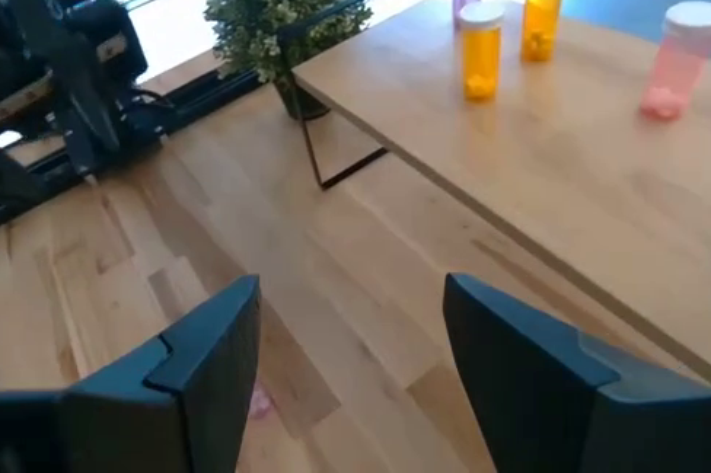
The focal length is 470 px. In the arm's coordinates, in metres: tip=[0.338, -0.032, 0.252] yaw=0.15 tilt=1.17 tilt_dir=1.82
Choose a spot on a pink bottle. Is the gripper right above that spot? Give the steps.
Pink bottle: pixel (695, 19)
Spot straight below the gripper: below the image
Offset right in the image ≈ 0.179 m
Offset up in the image ≈ 0.177 m
Image right, in the arm's axes = (cos(yaw), sin(yaw)) = (cos(0.15), sin(0.15)) = (0.989, 0.149)
Image up, in the arm's axes = (-sin(yaw), cos(yaw)) = (-0.149, 0.989)
Move = offset right * image right + offset up * image up = 0.179 * (0.989, 0.149) + 0.177 * (-0.149, 0.989) = (0.151, 0.202) m
Goal = tip + move = (0.338, -0.032) + (0.151, 0.202) = (0.489, 0.170) m
Distance to move = sqrt(0.151^2 + 0.202^2) = 0.252 m
Lined up (within 0.02 m)? 0.252 >= 0.02, so no
